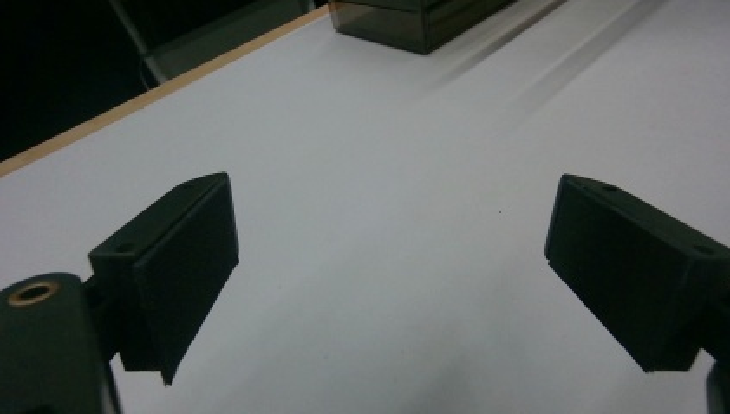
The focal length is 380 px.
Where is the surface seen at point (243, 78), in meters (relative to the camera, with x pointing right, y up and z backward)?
(-0.120, 0.127, -0.371)

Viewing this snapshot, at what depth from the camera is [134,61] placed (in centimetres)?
147.3

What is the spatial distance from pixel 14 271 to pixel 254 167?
157 mm

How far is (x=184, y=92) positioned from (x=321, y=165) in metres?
0.22

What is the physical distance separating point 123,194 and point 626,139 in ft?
1.05

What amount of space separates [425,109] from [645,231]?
205 mm

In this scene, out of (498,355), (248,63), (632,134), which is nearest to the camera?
(498,355)

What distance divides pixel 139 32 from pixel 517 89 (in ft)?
5.27

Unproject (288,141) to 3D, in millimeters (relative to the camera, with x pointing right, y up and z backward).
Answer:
(-55, 47, -271)

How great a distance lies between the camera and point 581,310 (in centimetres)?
14.2

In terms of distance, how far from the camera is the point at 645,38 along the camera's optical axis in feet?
0.89

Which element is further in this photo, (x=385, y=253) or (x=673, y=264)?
(x=385, y=253)

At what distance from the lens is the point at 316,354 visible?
0.15 metres

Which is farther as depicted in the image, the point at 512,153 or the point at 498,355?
the point at 512,153

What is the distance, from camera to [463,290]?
0.521ft

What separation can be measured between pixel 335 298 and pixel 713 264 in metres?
0.13

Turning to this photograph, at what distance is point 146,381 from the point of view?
160 millimetres

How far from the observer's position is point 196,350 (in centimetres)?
16.5

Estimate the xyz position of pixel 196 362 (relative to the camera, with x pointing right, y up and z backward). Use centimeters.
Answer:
(-7.2, -6.7, -16.1)

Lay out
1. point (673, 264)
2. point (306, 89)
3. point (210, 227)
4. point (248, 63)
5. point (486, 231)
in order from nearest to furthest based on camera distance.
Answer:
1. point (673, 264)
2. point (210, 227)
3. point (486, 231)
4. point (306, 89)
5. point (248, 63)

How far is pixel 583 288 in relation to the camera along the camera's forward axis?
0.298 ft

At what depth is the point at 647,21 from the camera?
11.30 inches
